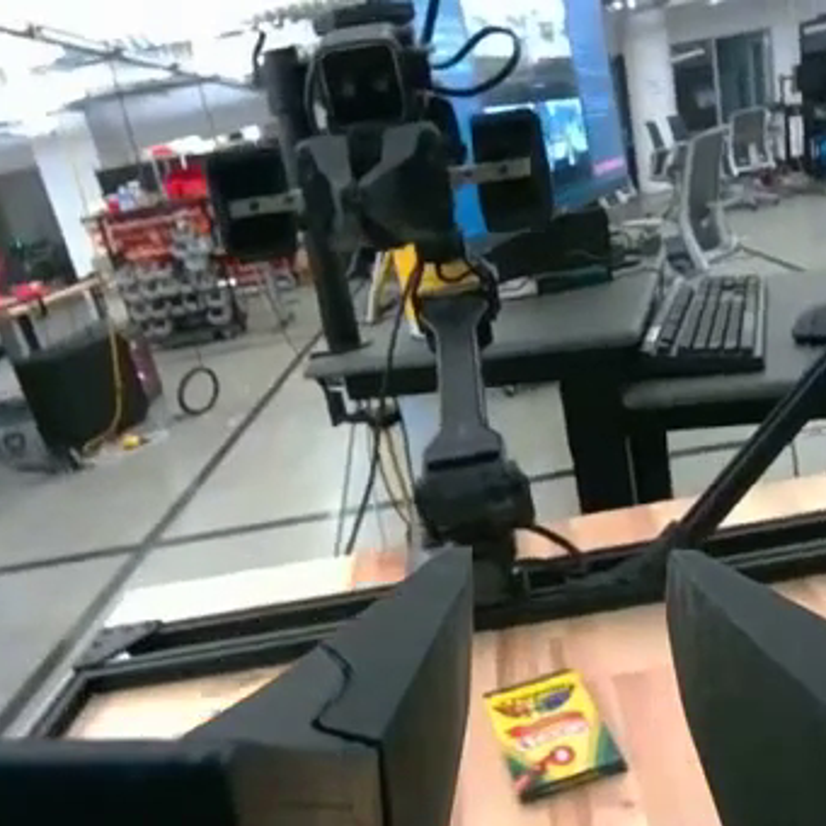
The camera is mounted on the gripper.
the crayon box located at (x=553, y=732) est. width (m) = 0.070
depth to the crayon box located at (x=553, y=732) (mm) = 530
